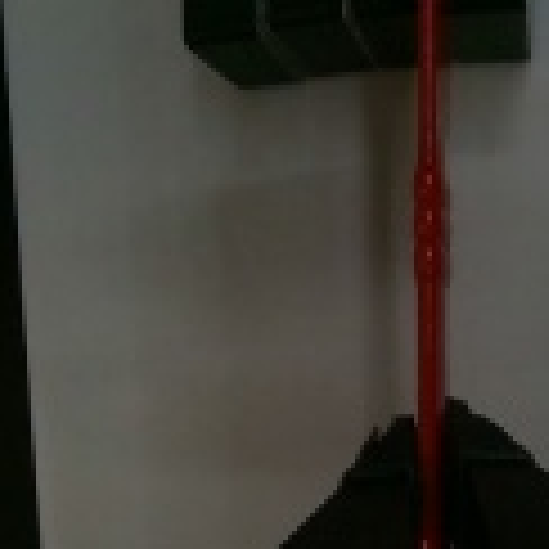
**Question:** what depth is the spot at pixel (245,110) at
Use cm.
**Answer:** Close to 22.0 cm.

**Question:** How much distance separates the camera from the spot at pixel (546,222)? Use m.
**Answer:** Close to 0.186 m.

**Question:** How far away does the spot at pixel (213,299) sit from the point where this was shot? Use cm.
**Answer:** Around 22.2 cm.

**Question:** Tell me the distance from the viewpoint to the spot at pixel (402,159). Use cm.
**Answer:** I'd estimate 19.9 cm.

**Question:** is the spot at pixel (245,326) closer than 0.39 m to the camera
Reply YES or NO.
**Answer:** YES.

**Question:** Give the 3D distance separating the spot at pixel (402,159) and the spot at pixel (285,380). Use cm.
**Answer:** My estimate is 6.0 cm.

